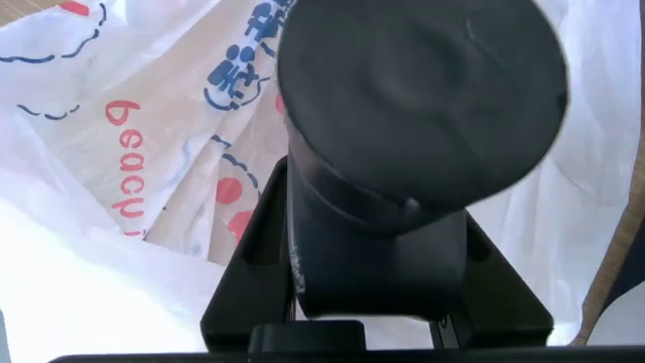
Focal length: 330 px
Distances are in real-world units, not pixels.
The vector from the point at 501,317 to the point at 86,164 has a length of 187 mm.
In this image, the depth of the point at 501,317 is roughly 71 mm.
By my estimate, the point at 86,164 is 165 mm from the camera.
Measured from the camera, the point at 143,221 is 173 mm away.
The estimated depth of the point at 17,306 from the camera is 133 mm.
Along the camera's viewing axis, the point at 183,225 is 183 mm out.
